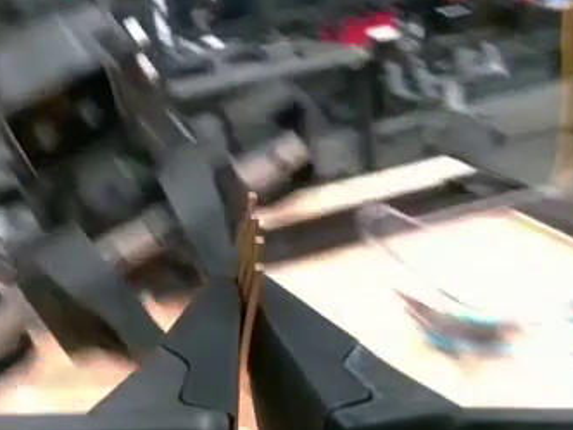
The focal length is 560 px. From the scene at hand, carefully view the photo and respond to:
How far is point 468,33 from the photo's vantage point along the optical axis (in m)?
2.247

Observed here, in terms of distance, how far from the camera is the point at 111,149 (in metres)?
0.221

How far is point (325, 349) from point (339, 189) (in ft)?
2.330

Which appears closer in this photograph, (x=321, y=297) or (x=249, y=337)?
(x=249, y=337)

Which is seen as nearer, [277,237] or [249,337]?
[249,337]

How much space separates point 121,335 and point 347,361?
5.05 inches

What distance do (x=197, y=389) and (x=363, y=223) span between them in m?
0.613

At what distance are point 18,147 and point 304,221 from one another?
0.500 meters

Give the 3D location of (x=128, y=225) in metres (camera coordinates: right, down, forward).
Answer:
(-0.064, 0.004, 0.221)

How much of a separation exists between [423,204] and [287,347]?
0.640 meters

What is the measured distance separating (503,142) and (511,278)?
3125mm

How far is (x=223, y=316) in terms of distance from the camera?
0.084 metres

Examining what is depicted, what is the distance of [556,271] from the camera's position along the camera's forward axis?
0.542 metres

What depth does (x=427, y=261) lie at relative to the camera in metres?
0.583

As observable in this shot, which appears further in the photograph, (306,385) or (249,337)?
(249,337)

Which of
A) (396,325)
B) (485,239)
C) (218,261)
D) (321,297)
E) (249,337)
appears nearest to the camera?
(249,337)

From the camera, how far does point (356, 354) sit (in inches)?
2.89

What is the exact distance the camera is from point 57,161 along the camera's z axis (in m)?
0.212

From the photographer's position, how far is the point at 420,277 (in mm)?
561

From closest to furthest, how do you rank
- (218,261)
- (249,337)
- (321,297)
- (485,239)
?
(249,337) < (218,261) < (321,297) < (485,239)

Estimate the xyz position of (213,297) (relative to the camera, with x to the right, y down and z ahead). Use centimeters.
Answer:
(-1.2, 1.4, 9.1)

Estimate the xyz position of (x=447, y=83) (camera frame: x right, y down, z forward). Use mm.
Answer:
(930, -776, 3464)

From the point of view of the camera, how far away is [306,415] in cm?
6.7
